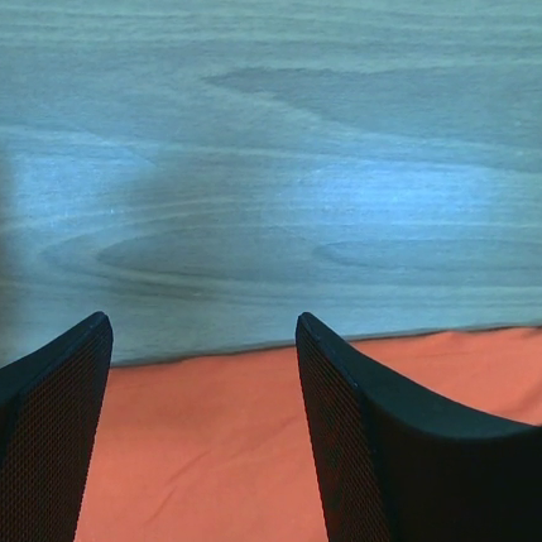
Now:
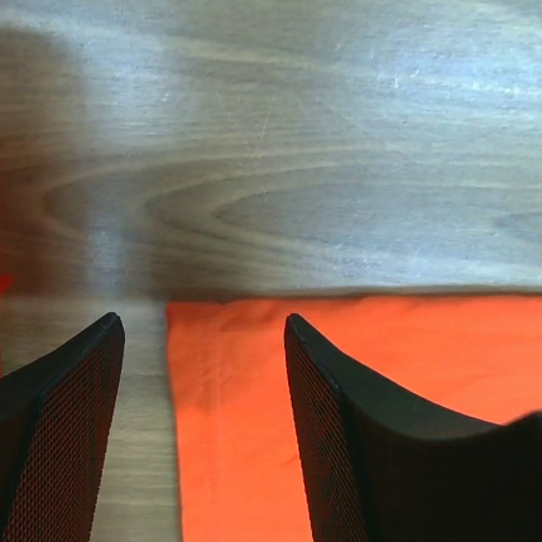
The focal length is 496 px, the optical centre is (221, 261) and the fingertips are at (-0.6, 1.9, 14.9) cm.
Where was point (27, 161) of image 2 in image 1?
out of view
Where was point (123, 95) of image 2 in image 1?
[30, 173]
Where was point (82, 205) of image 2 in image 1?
out of view
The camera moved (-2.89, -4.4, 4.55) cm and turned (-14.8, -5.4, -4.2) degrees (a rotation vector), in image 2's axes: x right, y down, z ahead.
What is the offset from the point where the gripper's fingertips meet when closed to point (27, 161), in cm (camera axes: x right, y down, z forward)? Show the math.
Match in image 1: out of view, so can't triangulate
Estimated depth ≈ 15.7 cm
Right of the camera = (x - centre x) × depth / focal length = (27 - 221) × 15.7 / 496 = -6.1 cm
Down from the camera = (y - centre y) × depth / focal length = (161 - 261) × 15.7 / 496 = -3.2 cm
Offset = (right, down, depth) - fingertips = (-6.1, -3.2, 15.7) - (-0.6, 1.9, 14.9) = (-5.5, -5.1, 0.8) cm
Is that point where the fingertips would close? no
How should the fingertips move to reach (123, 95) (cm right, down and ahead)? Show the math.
Match in image 1: (30, 173)
Lens distortion: small
Corrected for the turn = (30, 173) rotated by (14.8, 5.4, 4.2) degrees = (80, 23)
Disparity in y = 23 - 95 = -72 px
Pixels from centre = 23 - 261 = -238 px
Depth = (focal length × move down - pixels from centre × move ahead) / disparity = (496 × (-4.4) - (-238) × 4.55) / (-72) = (-2182.4 - (-1082.9)) / (-72) = -1099.5 / (-72) = 15.3 cm
Right of the camera = (x - centre x) × depth / focal length = (123 - 221) × 15.3 / 496 = -3.0 cm
Down from the camera = (y - centre y) × depth / focal length = (95 - 261) × 15.3 / 496 = -5.1 cm
Offset = (right, down, depth) - fingertips = (-3.0, -5.1, 15.3) - (-0.6, 1.9, 14.9) = (-2.4, -7.0, 0.4) cm
Is that point where the fingertips would close? no
